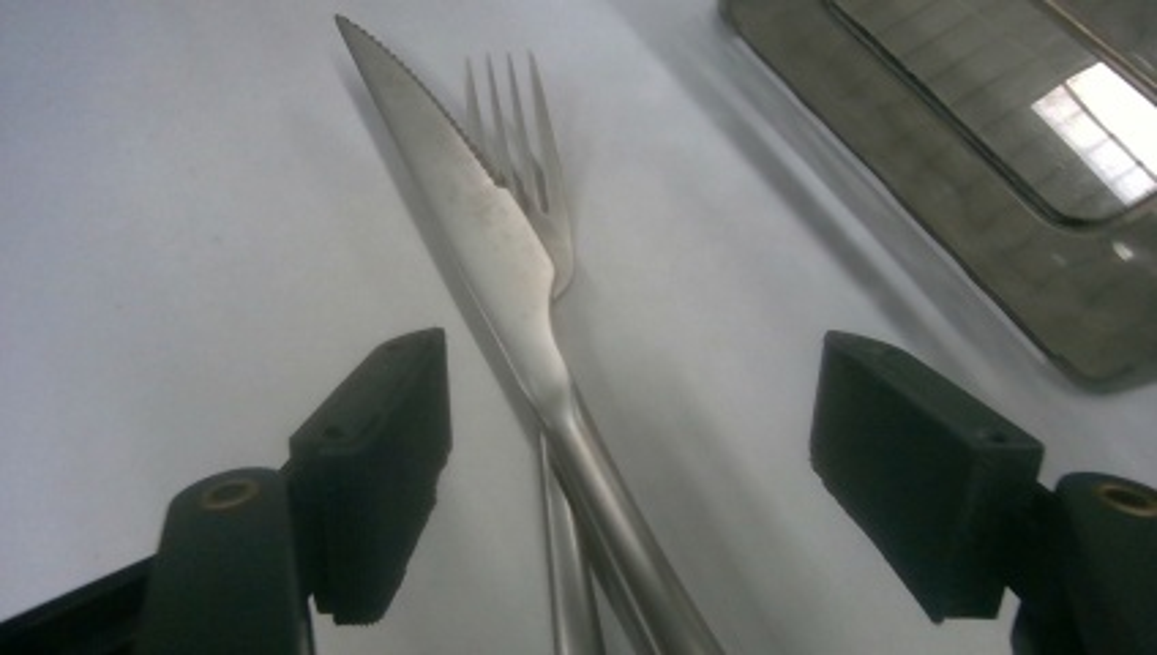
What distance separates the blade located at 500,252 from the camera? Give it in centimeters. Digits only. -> 14.2
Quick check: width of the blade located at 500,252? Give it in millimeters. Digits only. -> 17
